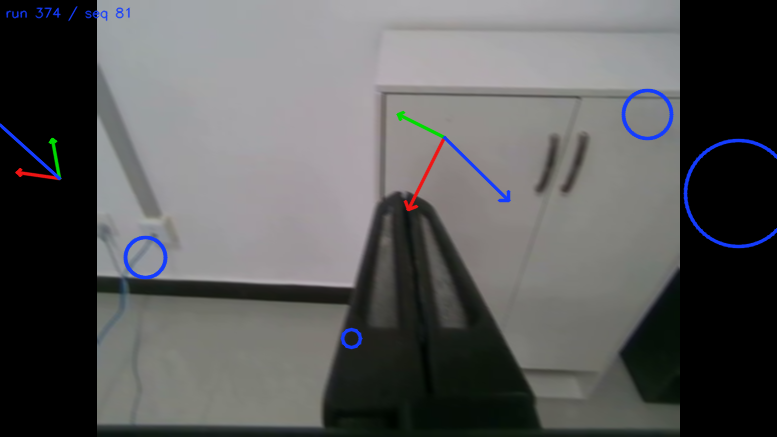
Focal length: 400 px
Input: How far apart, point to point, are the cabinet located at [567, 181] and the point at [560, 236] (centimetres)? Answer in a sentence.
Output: The vector from the cabinet located at [567, 181] to the point at [560, 236] has a length of 12.6 cm.
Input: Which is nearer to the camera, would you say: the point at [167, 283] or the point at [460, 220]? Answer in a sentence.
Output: Comparing how far the point at [167, 283] and the point at [460, 220] are from the camera, the nearer is the point at [460, 220].
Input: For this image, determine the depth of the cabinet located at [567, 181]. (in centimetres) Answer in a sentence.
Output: By my estimate, the cabinet located at [567, 181] is 64.0 cm from the camera.
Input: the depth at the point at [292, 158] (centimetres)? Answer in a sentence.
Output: By my estimate, the point at [292, 158] is 96.8 cm from the camera.
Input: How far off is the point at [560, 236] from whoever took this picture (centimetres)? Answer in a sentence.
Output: The point at [560, 236] has a depth from the camera of 72.2 cm.
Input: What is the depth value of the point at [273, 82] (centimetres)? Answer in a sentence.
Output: Looking through the camera, the point at [273, 82] is about 85.1 cm away.
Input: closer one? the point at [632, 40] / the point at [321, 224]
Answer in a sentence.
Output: Of the point at [632, 40] and the point at [321, 224], the lower depth value goes to the point at [632, 40].
